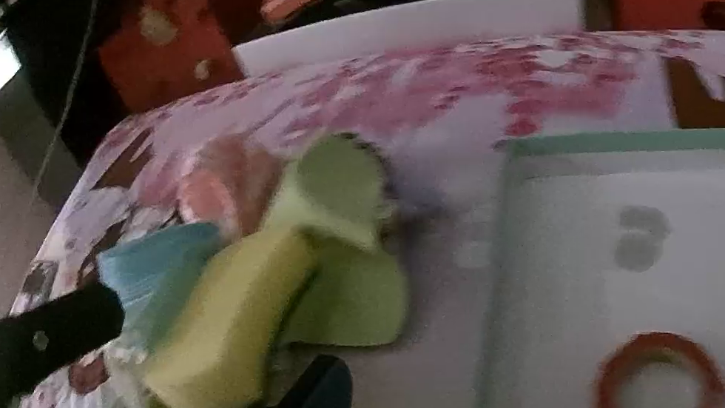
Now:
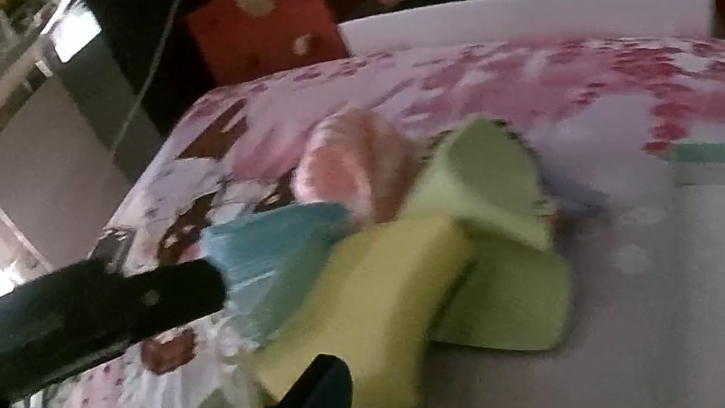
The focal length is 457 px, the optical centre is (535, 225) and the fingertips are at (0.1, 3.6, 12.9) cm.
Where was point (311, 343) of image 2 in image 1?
[180, 349]
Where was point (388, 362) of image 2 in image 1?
[233, 361]
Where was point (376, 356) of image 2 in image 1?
[223, 357]
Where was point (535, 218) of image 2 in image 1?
[372, 223]
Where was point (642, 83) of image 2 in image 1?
[503, 82]
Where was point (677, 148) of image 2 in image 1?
[519, 143]
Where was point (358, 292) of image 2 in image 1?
[216, 302]
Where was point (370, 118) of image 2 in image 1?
[239, 141]
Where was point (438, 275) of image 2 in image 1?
[281, 281]
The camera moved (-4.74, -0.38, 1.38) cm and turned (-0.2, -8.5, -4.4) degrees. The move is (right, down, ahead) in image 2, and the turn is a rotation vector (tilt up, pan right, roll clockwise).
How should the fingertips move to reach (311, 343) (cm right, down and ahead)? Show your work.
In image 1: (180, 349)
Lens distortion: too large to triangulate
Depth by eye ≈ 14.9 cm
Right of the camera ≈ -8.2 cm
Down from the camera ≈ 4.3 cm
Offset = (right, down, depth) - fingertips = (-8.2, 4.3, 14.9) - (0.1, 3.6, 12.9) = (-8.3, 0.7, 2.0) cm
If I closed now, would that point be between the fingertips? no
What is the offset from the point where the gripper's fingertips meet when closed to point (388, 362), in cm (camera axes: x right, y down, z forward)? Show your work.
In image 1: (233, 361)
Lens distortion: too large to triangulate
Depth by eye ≈ 13.3 cm
Right of the camera ≈ -4.6 cm
Down from the camera ≈ 4.3 cm
Offset = (right, down, depth) - fingertips = (-4.6, 4.3, 13.3) - (0.1, 3.6, 12.9) = (-4.7, 0.7, 0.4) cm
If I closed now, would that point be between the fingertips? maybe
